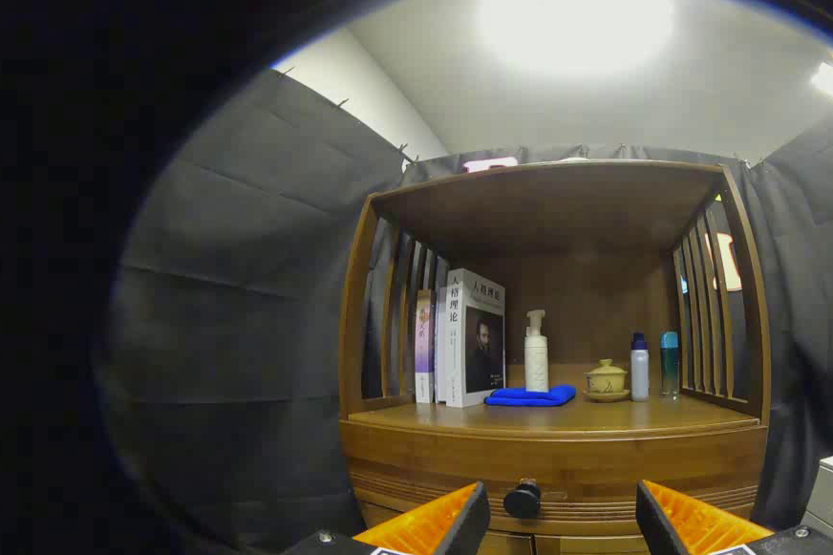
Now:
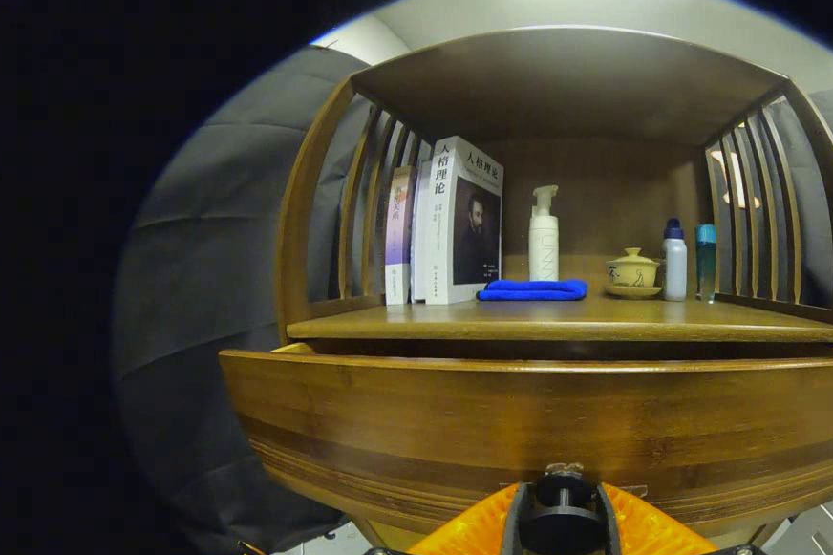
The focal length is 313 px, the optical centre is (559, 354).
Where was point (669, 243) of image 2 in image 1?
[634, 353]
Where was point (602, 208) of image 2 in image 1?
[585, 319]
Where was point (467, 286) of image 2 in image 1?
[477, 393]
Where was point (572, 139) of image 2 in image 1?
[560, 257]
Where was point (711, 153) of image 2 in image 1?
[676, 255]
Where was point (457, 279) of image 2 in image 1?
[469, 389]
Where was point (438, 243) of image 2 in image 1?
[455, 362]
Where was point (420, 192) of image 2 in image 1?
[439, 315]
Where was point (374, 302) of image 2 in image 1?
[407, 400]
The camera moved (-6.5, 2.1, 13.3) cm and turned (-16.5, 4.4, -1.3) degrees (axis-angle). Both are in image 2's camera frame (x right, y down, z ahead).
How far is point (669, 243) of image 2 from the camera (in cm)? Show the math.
Match in image 1: (634, 353)
Lens distortion: too large to triangulate
Depth: about 41.1 cm
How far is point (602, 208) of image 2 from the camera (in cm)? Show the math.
Match in image 1: (585, 319)
Lens distortion: too large to triangulate
Depth: about 50.5 cm
